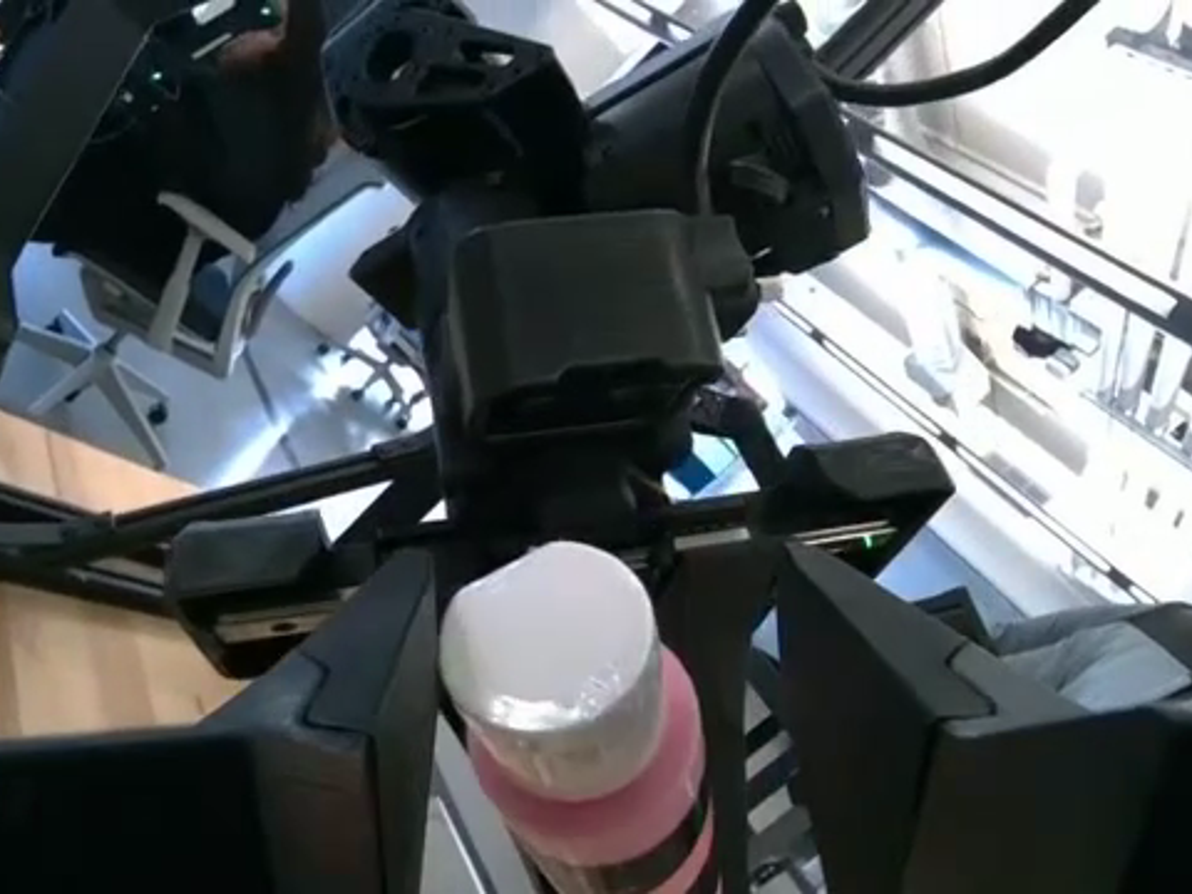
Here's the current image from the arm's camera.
Hey, can you tell me if the white cap located at (550, 624) is wider than 6 centimetres? Write 1 for yes and 0 for no.

0

How far should the pink bottle located at (564, 681) move left/right, up/down and forward/back, in the camera's frame, to reach where the white cap located at (550, 624) is? Answer in cm.

left 0.2 centimetres, up 0.5 centimetres, forward 0.4 centimetres

